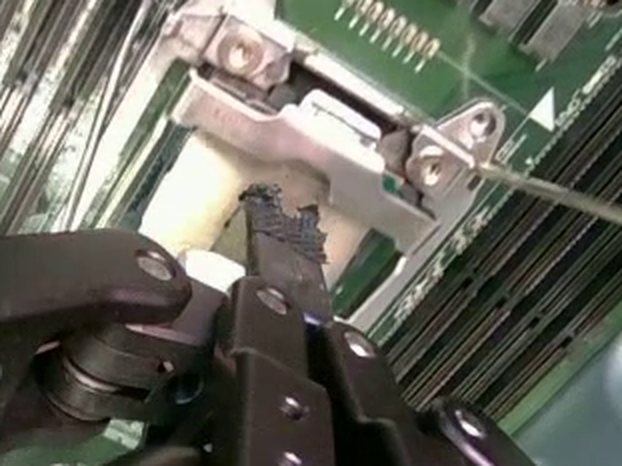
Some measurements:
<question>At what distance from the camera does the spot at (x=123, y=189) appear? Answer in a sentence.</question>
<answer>I'd say 0.166 m.</answer>
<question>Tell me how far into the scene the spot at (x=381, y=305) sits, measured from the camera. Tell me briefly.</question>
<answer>Maybe 0.186 m.</answer>
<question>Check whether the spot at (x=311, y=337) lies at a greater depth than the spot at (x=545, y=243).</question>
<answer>No</answer>
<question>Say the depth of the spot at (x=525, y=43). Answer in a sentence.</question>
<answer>The camera is 0.160 m from the spot at (x=525, y=43).</answer>
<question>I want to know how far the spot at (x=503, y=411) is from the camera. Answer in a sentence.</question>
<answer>That's 0.203 m.</answer>
